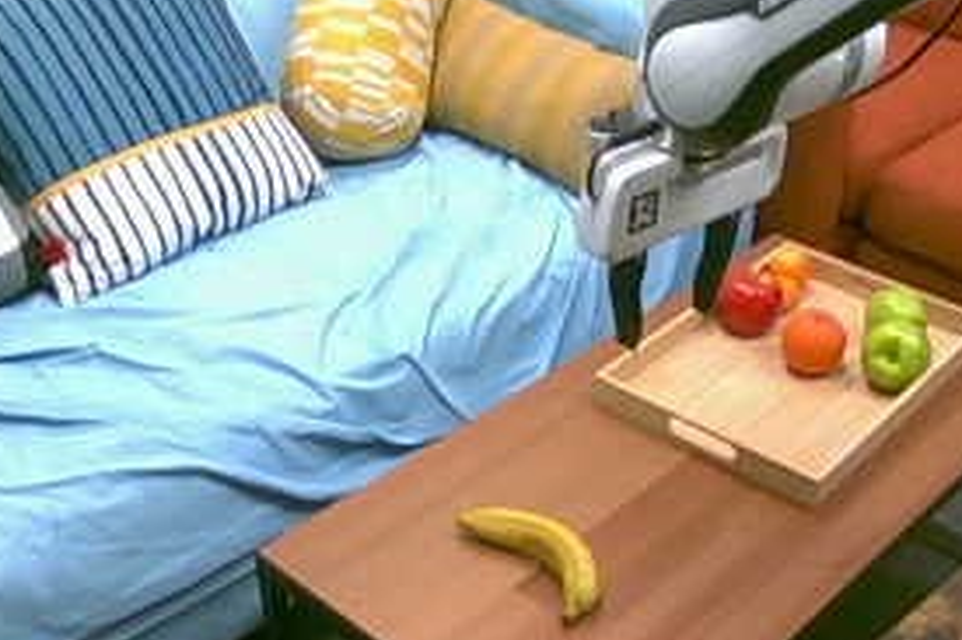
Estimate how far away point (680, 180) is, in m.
1.050
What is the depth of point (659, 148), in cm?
102.3
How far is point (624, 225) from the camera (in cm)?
102.4
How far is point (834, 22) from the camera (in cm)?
79.9
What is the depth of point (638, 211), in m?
1.028
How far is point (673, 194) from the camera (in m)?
1.048
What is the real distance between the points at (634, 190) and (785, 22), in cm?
22.1
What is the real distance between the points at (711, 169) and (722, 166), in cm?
1.2
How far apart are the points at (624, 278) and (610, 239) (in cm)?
6.7
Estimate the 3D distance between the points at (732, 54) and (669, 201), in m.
0.215
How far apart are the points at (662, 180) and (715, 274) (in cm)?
14.0
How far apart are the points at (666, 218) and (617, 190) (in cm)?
6.9
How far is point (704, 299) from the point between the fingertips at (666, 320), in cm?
4.1
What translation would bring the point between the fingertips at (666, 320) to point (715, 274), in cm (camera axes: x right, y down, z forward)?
4.0, -3.8, -0.3
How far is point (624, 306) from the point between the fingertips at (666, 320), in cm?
6.3
